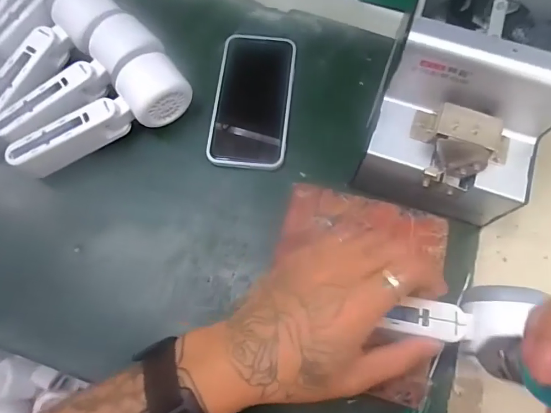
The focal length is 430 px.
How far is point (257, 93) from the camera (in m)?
0.420
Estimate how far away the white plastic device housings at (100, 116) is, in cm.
39.5
